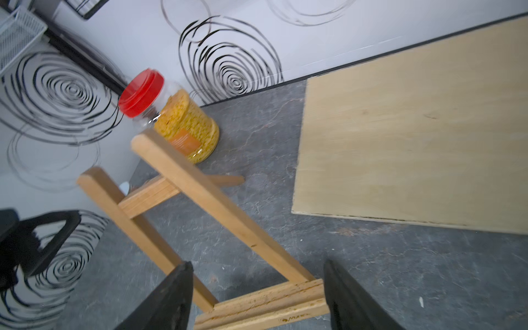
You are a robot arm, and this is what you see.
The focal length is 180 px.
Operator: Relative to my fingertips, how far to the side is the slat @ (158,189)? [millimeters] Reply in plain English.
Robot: The horizontal offset in the image from the tool tip to the slat @ (158,189) is 89 mm to the left.
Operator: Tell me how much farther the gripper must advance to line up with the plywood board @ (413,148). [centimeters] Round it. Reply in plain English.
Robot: The gripper's remaining advance to be level with the plywood board @ (413,148) is 19 cm.
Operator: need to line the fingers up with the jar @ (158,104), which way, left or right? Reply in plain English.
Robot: To grasp the jar @ (158,104), the jaws have to slide left.
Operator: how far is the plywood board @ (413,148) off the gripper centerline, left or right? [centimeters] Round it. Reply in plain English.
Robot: Laterally, the plywood board @ (413,148) lies away from the gripper tips by 22 cm to the right.
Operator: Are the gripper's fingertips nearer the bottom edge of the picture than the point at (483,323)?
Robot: No.
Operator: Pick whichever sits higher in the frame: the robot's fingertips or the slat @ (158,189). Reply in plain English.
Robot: In the frame, the slat @ (158,189) appears higher than the robot's fingertips.
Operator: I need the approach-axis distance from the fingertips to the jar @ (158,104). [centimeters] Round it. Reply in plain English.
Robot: Ignoring sideways offset, the jar @ (158,104) is ahead of the fingertips along the approach axis by 32 cm.
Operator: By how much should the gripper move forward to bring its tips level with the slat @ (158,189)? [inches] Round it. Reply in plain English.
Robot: The approach-axis offset between the TCP and the slat @ (158,189) is 3 in.
